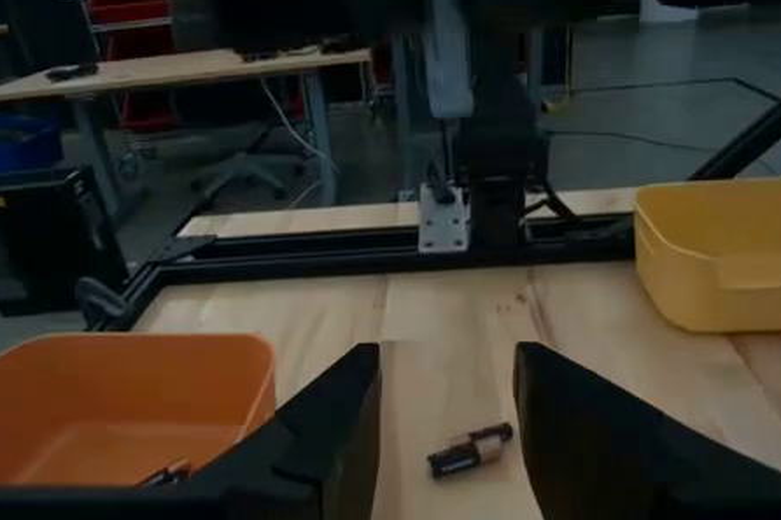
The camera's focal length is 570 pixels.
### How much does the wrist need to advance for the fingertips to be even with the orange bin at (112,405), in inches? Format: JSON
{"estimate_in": 10.0}

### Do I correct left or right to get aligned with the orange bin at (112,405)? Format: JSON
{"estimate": "left"}

